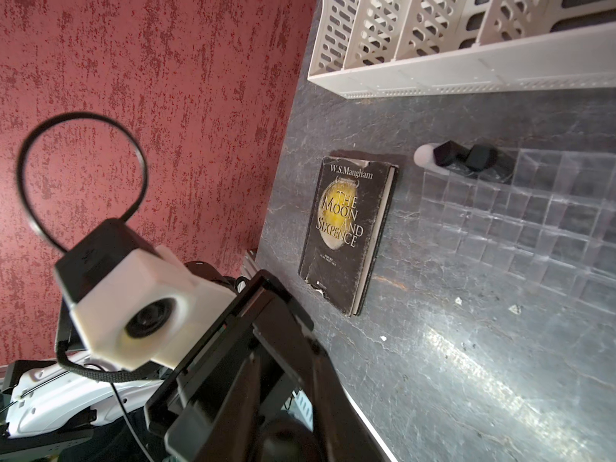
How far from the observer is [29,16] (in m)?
0.353

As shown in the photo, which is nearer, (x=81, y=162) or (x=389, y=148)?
(x=389, y=148)

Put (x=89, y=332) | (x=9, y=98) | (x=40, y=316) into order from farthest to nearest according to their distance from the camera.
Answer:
(x=40, y=316)
(x=9, y=98)
(x=89, y=332)

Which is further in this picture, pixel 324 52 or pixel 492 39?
pixel 324 52

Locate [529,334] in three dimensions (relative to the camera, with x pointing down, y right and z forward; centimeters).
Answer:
(8.7, 19.8, 25.9)

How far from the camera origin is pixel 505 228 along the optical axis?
27.5cm

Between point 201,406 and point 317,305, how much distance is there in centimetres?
37.5

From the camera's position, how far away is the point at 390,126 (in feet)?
1.256

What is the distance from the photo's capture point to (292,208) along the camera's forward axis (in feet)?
1.881

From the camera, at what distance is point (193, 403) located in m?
0.125

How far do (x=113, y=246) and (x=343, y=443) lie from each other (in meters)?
0.097

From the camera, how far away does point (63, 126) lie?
0.423 m

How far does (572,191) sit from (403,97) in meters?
0.210

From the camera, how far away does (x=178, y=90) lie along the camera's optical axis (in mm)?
507

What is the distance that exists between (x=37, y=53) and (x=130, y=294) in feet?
1.829

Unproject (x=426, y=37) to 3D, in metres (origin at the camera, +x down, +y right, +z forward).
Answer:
(-0.196, 0.126, 0.292)

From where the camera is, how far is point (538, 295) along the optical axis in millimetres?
255

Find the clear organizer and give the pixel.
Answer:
(558, 223)
